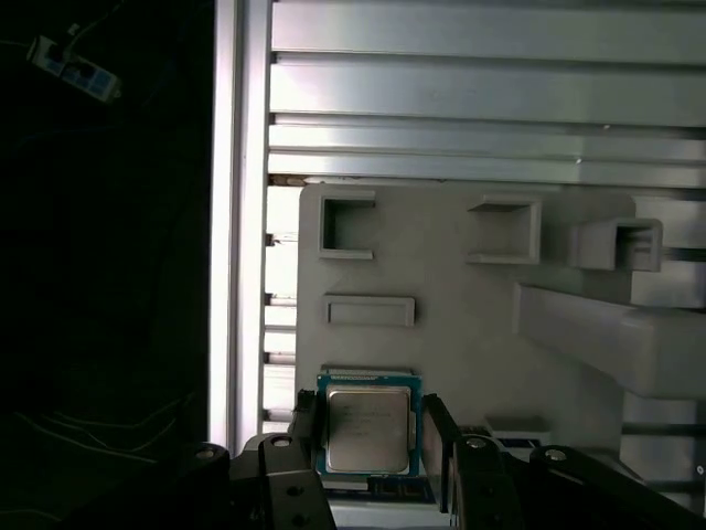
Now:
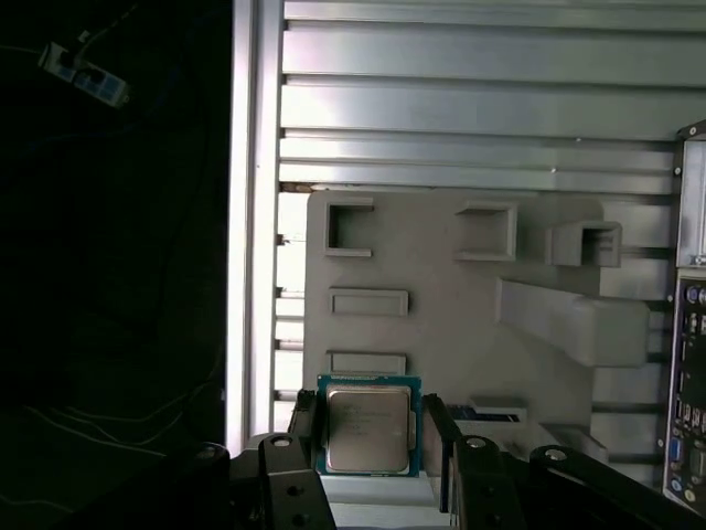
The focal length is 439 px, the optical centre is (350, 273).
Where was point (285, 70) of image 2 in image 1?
[274, 47]
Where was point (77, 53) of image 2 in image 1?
[67, 46]
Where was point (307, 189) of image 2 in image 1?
[299, 182]
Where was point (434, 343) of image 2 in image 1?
[443, 357]
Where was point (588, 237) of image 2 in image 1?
[621, 237]
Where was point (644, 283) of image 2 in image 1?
[680, 288]
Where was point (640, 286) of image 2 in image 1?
[675, 292]
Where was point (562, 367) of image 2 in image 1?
[588, 383]
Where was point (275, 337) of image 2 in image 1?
[264, 349]
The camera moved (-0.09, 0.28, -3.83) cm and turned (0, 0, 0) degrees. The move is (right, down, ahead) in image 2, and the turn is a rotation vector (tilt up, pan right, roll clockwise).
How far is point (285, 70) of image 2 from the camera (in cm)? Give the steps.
Same point in image 1: (274, 47)
Lens distortion: small
Without the rotation = (274, 47) rotated by (0, 0, 0) degrees = (274, 47)
Disparity in y = 47 − 70 = -23 px
Pixels from centre = 47 − 273 = -226 px
Depth = (focal length × move down − pixels from centre × move ahead) ÷ disparity = (439 × 0.28 − (-226) × (-3.83)) ÷ (-23) = (122.92 − 865.58) ÷ (-23) = -742.66 ÷ (-23) = 32.3 cm
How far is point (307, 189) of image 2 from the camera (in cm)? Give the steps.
Same point in image 1: (299, 182)
Lens distortion: small
Without the rotation = (299, 182) rotated by (0, 0, 0) degrees = (299, 182)
Disparity in x = 299 − 307 = -8 px, too small to triangulate
Estimated depth ≈ 33.0 cm
